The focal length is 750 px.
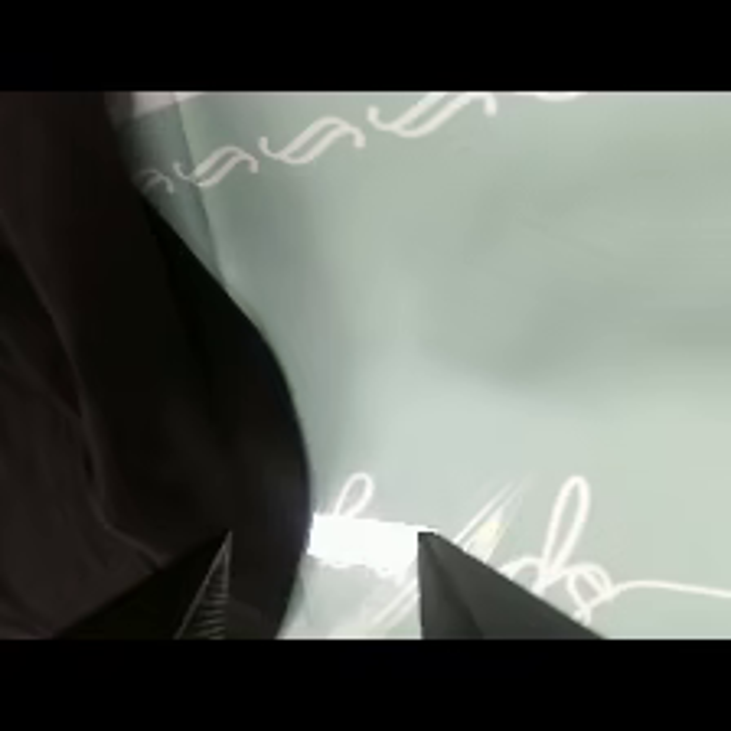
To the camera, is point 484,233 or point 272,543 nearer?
point 484,233

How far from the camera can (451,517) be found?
21.5 centimetres

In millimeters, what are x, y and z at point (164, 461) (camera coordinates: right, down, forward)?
(-52, 19, 255)

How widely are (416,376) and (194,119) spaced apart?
9.8cm

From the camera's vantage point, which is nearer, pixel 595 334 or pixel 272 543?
pixel 595 334

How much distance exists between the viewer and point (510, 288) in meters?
0.177

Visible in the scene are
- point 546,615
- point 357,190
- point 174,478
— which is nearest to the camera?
point 546,615

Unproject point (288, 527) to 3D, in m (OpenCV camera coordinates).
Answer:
(-0.010, 0.041, 0.256)

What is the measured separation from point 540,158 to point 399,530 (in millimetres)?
117

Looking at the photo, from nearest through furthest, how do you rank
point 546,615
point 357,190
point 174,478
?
1. point 546,615
2. point 357,190
3. point 174,478

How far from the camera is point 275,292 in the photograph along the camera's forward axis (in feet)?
0.728

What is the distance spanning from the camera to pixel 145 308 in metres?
0.238

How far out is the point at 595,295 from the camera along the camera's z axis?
0.542ft

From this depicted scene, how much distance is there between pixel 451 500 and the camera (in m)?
0.213

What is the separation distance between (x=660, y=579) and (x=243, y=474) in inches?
5.12

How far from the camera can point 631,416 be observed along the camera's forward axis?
0.171 metres

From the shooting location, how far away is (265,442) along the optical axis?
9.64 inches

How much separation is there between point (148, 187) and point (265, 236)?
0.157ft

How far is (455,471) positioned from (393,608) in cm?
6.4

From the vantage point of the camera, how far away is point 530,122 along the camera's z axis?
160mm

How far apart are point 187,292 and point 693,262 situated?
146mm

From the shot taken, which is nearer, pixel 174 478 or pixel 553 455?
pixel 553 455

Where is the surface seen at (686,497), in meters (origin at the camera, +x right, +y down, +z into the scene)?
(0.084, 0.021, 0.170)
